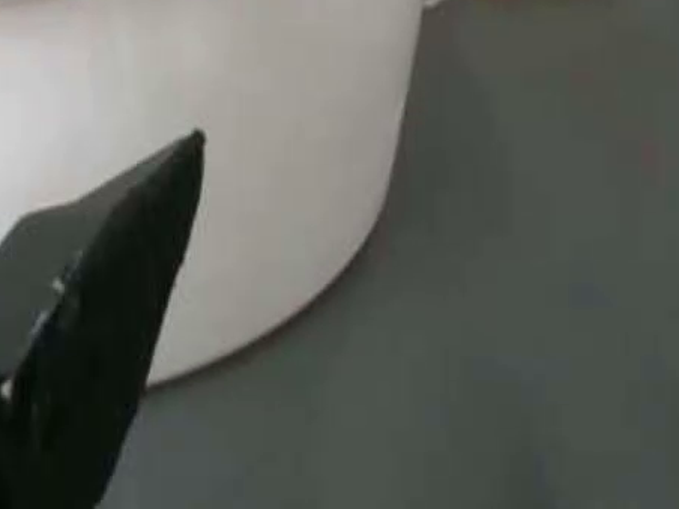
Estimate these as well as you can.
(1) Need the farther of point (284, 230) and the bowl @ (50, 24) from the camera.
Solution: point (284, 230)
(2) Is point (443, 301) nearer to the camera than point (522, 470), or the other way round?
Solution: point (522, 470)
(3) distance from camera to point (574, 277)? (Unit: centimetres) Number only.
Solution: 22.9
